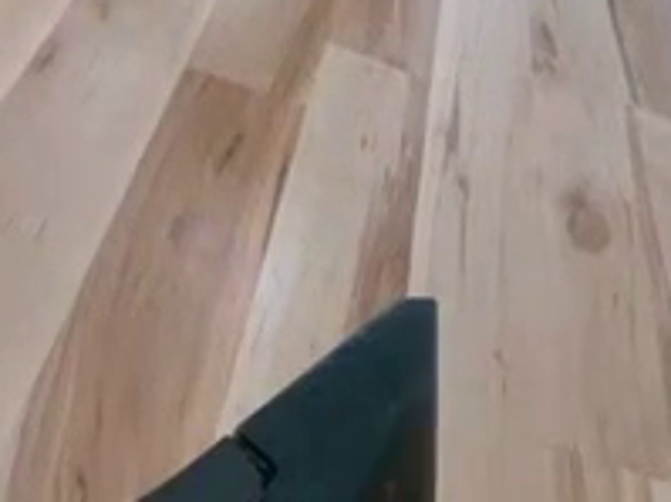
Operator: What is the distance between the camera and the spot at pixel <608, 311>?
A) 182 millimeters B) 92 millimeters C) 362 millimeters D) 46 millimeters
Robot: C
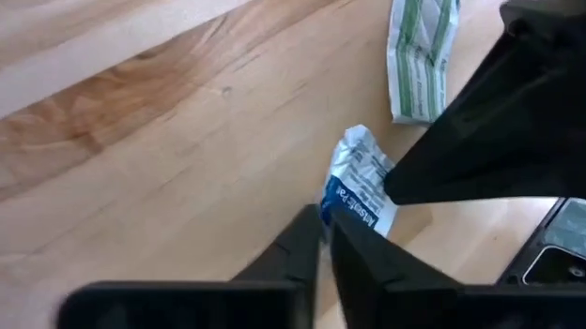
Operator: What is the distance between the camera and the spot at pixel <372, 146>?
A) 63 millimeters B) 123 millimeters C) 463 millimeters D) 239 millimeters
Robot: B
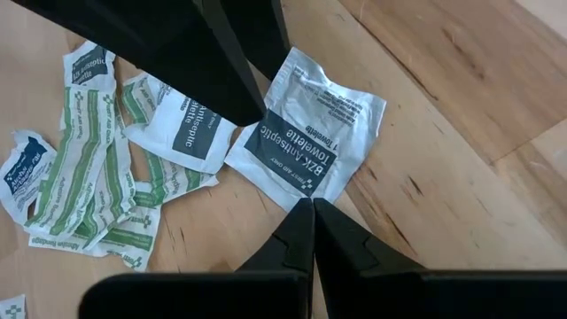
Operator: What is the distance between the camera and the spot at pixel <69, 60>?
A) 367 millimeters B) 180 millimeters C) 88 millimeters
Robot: B
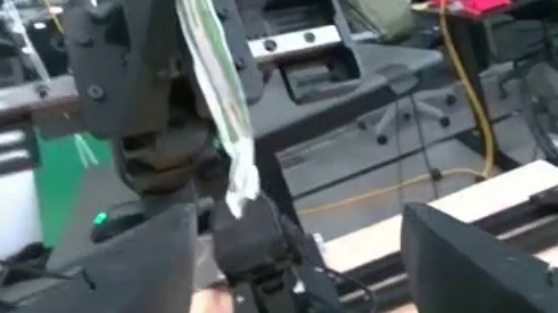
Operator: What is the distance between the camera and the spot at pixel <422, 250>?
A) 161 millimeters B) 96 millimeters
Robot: B
